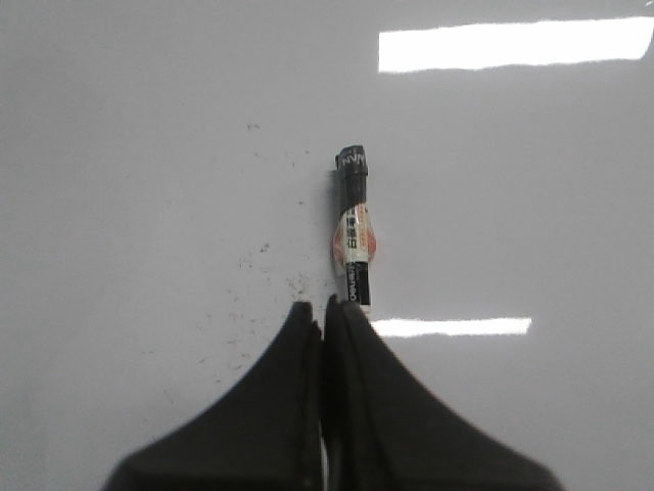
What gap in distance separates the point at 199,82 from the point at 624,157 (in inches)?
12.63

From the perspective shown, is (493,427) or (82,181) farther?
(82,181)

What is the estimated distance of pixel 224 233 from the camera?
35.6cm

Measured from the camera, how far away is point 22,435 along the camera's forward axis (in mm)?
321

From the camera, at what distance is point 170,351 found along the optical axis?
1.099 ft

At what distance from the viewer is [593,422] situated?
32.3 centimetres

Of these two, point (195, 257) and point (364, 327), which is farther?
point (195, 257)

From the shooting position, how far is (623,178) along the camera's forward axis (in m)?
0.36

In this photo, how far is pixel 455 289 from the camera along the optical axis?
0.34 meters

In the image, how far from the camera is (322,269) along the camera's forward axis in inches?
13.76

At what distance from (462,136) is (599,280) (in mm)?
138

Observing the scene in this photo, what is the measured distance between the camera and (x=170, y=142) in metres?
0.37

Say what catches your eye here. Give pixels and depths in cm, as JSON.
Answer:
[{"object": "board", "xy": [154, 153], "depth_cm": 37.0}, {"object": "black marker", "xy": [355, 219], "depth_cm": 33.3}]

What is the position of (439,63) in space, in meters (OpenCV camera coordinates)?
(0.086, -0.122, 0.388)

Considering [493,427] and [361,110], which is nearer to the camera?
[493,427]

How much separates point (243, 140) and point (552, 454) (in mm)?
295

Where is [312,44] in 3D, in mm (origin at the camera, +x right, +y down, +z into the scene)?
(-12, -139, 392)

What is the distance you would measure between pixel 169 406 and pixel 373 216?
186 millimetres
